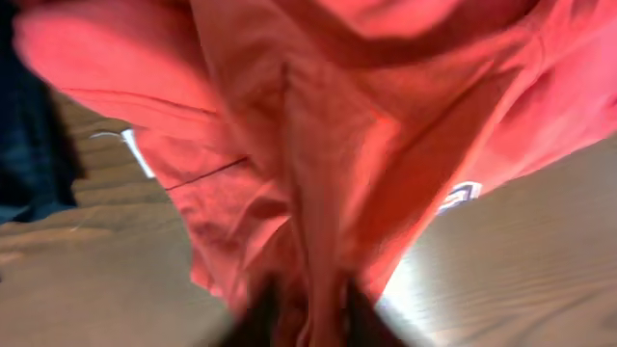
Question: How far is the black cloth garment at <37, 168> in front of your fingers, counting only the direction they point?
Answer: Approximately 7.5 cm.

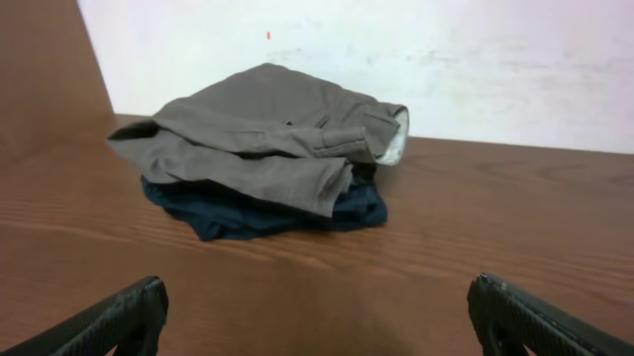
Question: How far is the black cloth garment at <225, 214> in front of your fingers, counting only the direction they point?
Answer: Approximately 21.8 cm.

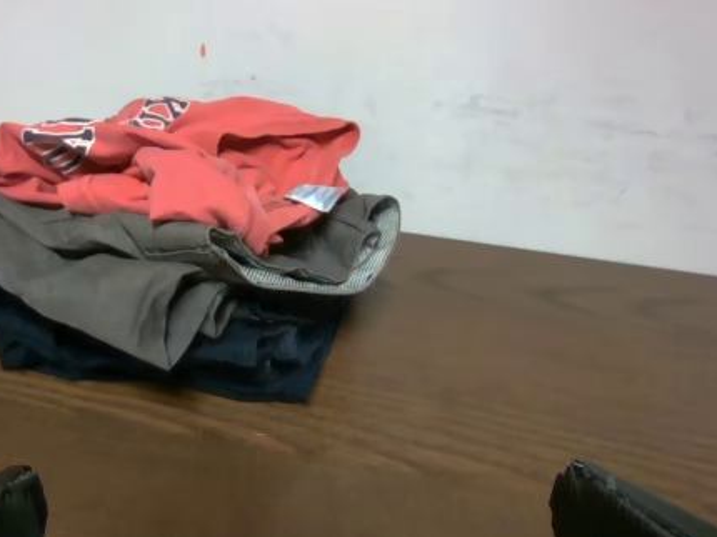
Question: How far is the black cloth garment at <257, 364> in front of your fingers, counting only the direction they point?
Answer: Approximately 20.4 cm.

